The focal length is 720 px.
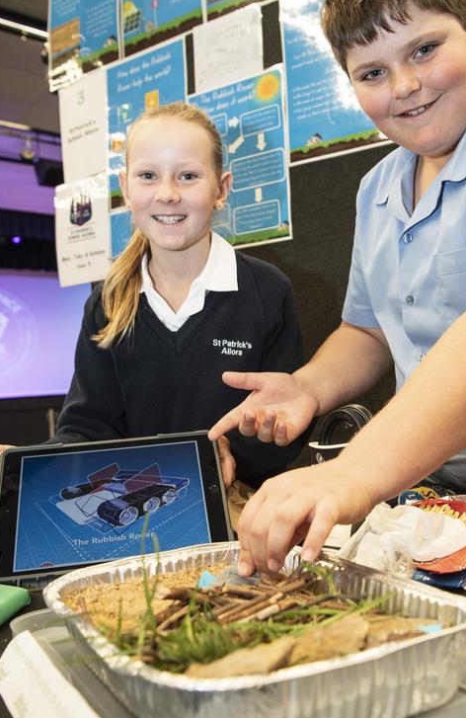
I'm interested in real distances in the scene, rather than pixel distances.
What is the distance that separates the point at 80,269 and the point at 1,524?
5.21ft

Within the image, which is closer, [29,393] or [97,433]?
[97,433]

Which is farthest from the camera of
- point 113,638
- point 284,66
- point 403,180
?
point 284,66

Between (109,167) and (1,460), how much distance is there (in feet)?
5.16

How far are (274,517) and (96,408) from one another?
1005 mm

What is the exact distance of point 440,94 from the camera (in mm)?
1020

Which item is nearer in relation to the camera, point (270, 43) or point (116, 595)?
point (116, 595)

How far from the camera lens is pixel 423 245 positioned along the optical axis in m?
1.16

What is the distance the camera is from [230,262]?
1539 mm

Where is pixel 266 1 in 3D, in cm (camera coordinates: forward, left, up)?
(190, -9, 94)

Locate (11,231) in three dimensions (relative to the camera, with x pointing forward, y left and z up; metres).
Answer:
(8.46, 2.55, 1.47)

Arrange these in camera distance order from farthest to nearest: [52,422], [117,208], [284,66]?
[52,422]
[117,208]
[284,66]

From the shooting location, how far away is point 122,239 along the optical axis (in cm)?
226

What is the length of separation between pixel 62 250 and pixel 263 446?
4.29ft

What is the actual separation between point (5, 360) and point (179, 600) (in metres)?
8.89

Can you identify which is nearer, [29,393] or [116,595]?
[116,595]

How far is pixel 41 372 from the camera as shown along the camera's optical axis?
925 cm

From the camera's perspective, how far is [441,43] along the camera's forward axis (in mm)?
983

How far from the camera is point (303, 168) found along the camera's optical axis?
1842 millimetres

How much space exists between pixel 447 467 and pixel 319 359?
29cm

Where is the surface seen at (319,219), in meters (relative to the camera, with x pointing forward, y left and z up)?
(1.83, -0.22, 0.35)

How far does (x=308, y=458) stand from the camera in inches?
74.2

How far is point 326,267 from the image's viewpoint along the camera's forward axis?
1832 mm
